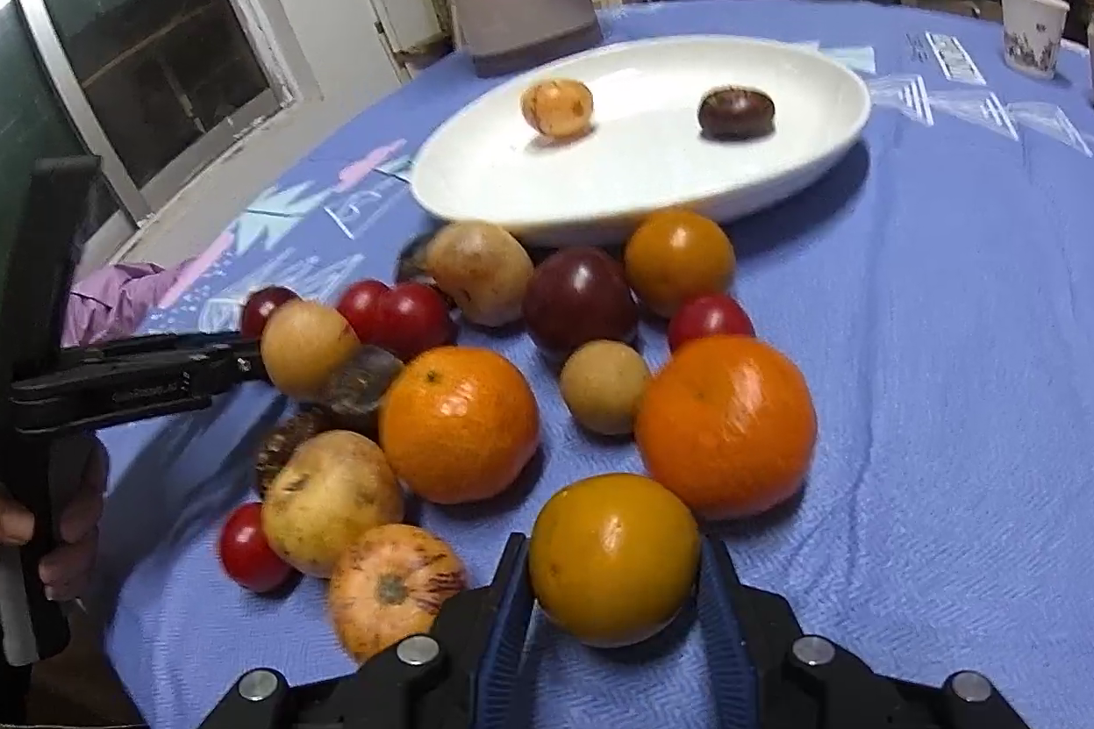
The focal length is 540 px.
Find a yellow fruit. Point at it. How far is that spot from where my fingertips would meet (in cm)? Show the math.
Where the fingertips would meet: pixel (616, 565), depth ≈ 12.9 cm
Yellow fruit: pixel (613, 549), depth ≈ 10.4 cm
Forward = object depth - fingertip depth = 10.4 - 12.9 = -2.5 cm
Right of the fingertips ≈ -0.1 cm
Down from the fingertips ≈ -1.0 cm
Distance = √(forward² + right² + down²) = √((-2.5)² + (-0.1)² + (-1.0)²) = 2.7 cm
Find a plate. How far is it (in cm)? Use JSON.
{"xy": [643, 157], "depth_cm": 26.6}
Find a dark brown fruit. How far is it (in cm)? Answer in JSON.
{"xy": [731, 113], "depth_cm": 24.4}
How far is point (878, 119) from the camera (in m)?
0.27
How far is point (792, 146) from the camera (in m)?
0.24
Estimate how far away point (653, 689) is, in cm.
11.6
